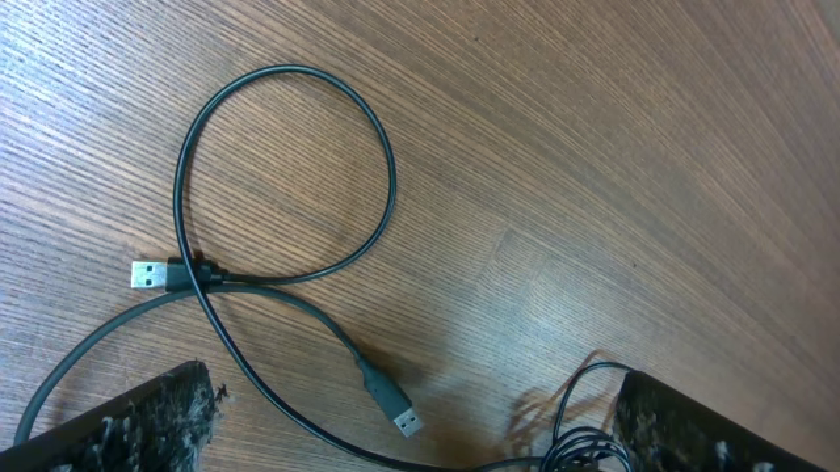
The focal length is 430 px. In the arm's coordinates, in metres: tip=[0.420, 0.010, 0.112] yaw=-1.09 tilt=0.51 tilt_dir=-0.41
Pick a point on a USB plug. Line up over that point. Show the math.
USB plug: pixel (159, 274)
Going straight down, the gripper lands at: (317, 271)
Offset right in the picture ≈ -0.067 m
Offset up in the picture ≈ 0.004 m
Picture right, in the arm's axes = (cos(yaw), sin(yaw)) = (cos(-1.09), sin(-1.09)) = (0.462, -0.887)
Picture up, in the arm's axes = (-sin(yaw), cos(yaw)) = (0.887, 0.462)
Move = offset right × picture right + offset up × picture up = -0.067 × (0.462, -0.887) + 0.004 × (0.887, 0.462) = (-0.027, 0.061) m
Target = tip + move = (0.420, 0.010) + (-0.027, 0.061) = (0.393, 0.071) m
Distance to move = √((-0.027)² + 0.061²) = 0.067 m
Lined up before the move (within 0.02 m)? 0.067 ≥ 0.02, so no
